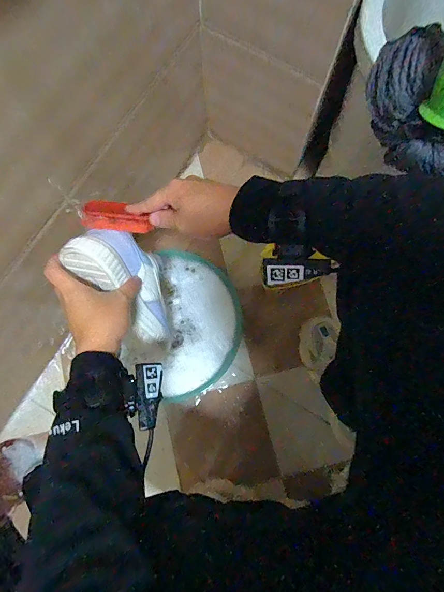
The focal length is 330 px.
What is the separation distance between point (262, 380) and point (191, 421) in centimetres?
18.9

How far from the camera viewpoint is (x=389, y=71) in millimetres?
384

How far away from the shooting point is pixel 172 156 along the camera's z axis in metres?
0.81

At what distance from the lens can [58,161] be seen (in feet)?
1.70

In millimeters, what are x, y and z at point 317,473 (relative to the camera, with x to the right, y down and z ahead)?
(201, 374, 688)

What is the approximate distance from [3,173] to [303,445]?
746mm

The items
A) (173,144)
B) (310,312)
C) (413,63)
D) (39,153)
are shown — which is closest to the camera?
(413,63)

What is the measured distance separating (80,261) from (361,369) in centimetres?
46.1

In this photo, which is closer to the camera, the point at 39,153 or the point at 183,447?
the point at 39,153

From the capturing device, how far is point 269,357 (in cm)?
75.9

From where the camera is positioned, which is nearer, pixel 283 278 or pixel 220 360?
pixel 283 278

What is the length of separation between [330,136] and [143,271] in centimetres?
50.0

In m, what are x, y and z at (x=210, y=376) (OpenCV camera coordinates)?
(-0.022, 0.161, 0.651)

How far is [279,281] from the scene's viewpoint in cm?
35.2

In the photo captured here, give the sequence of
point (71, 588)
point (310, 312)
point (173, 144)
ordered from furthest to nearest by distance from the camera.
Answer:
point (173, 144) → point (310, 312) → point (71, 588)

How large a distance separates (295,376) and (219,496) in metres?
0.30

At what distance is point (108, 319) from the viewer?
368 mm

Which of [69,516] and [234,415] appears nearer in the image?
[69,516]

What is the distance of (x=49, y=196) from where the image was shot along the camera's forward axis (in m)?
0.53

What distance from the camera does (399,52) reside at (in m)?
0.38

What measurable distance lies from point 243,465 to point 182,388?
245mm

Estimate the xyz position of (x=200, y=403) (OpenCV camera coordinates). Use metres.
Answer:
(-0.050, 0.252, 0.764)

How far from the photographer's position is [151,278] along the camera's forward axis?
47.8 centimetres
